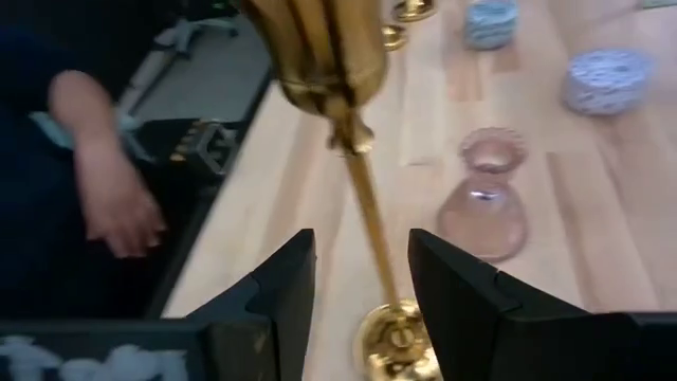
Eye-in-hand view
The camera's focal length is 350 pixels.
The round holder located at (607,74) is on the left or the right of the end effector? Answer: right
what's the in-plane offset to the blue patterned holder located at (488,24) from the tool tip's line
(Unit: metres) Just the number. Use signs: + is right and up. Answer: 0.166, 0.095
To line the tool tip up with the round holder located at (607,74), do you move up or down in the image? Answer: up
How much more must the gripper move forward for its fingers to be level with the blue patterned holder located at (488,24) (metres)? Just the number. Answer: 0.349
